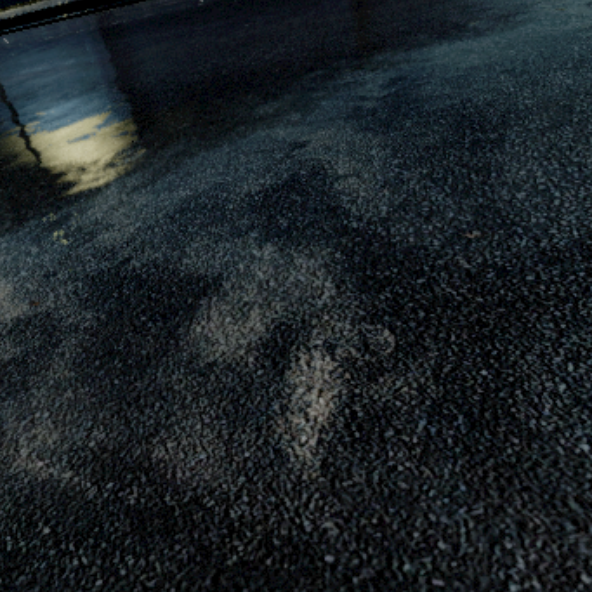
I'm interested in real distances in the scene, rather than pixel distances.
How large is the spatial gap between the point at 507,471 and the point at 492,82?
174 cm

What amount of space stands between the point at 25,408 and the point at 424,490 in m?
0.81

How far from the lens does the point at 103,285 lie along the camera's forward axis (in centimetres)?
150

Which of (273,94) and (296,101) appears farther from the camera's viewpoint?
(273,94)

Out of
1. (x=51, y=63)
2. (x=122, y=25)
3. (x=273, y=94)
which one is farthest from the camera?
(x=122, y=25)

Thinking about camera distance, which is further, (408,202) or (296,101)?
(296,101)

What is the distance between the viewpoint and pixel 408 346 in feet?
3.51

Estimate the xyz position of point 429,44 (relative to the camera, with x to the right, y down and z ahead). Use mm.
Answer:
(677, -1293, 2783)

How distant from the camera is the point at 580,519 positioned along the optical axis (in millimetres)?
757

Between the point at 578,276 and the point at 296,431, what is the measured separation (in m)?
0.64

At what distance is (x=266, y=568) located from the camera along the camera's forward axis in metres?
0.78

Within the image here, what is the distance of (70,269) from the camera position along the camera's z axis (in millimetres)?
1614

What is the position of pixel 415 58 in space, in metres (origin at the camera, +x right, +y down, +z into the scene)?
(0.57, -1.16, 2.63)

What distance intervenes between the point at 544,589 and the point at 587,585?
5cm

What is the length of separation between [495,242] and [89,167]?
181 cm

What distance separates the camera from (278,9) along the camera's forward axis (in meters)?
4.99

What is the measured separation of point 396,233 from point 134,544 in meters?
0.90

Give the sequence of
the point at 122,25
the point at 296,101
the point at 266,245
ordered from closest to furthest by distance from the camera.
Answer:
the point at 266,245
the point at 296,101
the point at 122,25

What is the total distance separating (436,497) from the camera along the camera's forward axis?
0.82 metres

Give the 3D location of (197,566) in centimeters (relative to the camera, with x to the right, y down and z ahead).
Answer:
(-14, 37, 80)

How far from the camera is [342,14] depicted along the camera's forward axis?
4015 millimetres

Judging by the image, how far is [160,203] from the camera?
187cm

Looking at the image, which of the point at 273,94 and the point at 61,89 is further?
the point at 61,89
